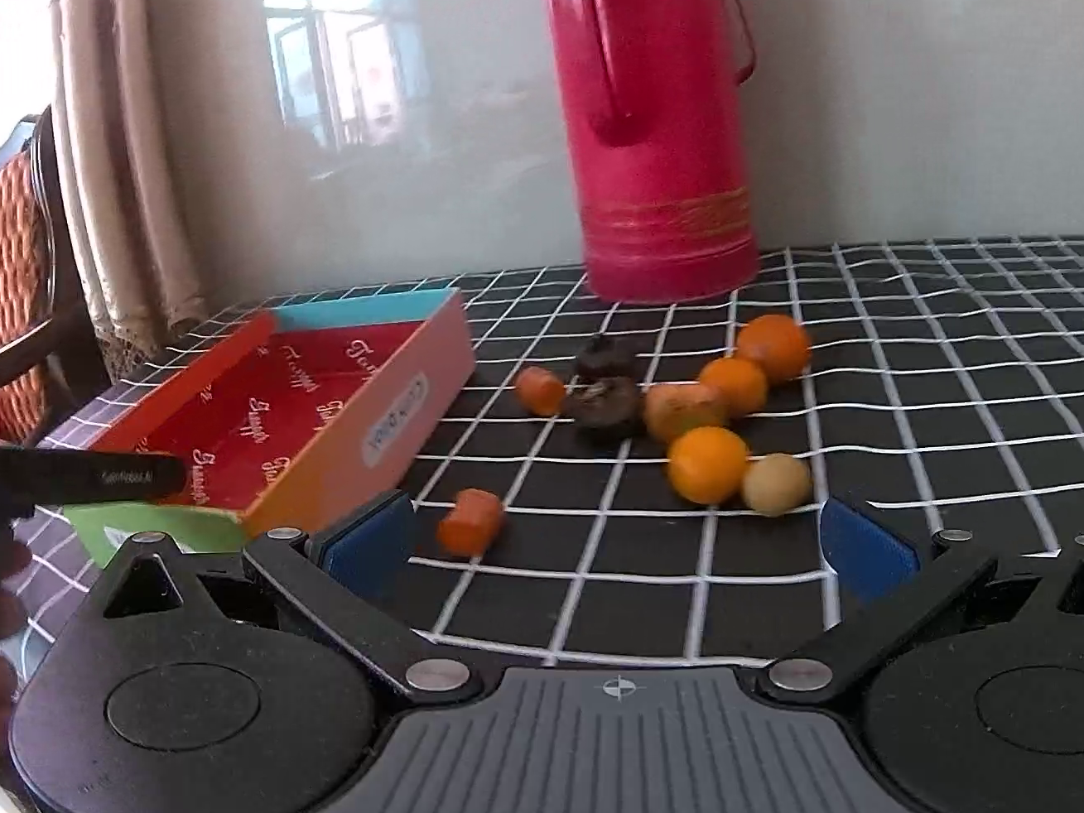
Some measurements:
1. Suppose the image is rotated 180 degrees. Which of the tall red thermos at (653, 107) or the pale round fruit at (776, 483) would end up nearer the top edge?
the pale round fruit
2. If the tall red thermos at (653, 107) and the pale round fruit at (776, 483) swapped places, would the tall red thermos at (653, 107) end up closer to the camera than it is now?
yes
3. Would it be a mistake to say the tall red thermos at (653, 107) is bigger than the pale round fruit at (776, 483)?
no
